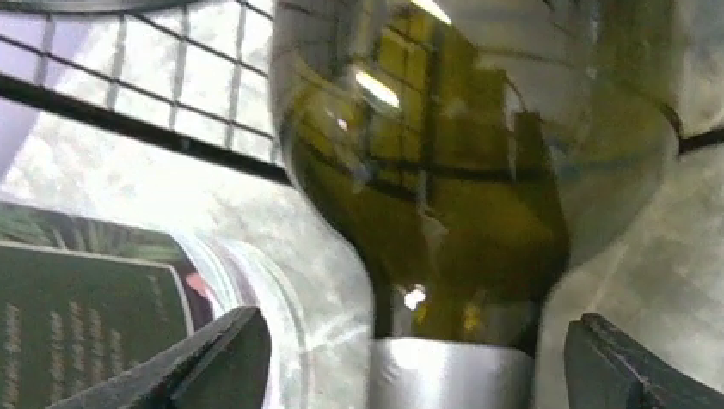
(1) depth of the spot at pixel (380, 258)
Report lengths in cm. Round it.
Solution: That's 12 centimetres.
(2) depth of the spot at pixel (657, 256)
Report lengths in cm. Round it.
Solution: That's 16 centimetres.
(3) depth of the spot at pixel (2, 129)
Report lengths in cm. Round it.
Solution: That's 35 centimetres.
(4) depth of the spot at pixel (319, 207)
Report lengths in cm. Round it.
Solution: That's 13 centimetres.
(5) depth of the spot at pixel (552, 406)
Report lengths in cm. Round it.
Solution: That's 16 centimetres.
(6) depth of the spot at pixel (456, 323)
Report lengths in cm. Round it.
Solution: That's 12 centimetres.
